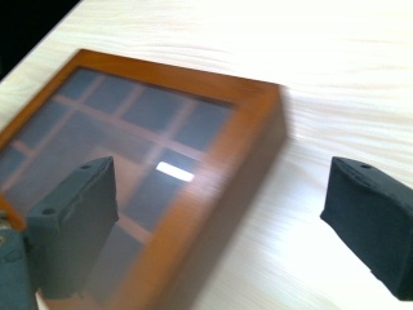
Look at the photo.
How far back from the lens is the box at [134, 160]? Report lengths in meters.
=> I'd estimate 0.222 m.
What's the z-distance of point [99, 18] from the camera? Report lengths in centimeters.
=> Looks like 49.9 cm.
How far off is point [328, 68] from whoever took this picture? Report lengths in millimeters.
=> I'd estimate 263 mm.
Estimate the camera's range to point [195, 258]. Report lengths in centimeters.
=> 17.4 cm.
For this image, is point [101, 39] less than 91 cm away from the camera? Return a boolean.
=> True
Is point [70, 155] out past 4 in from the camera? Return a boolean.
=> True
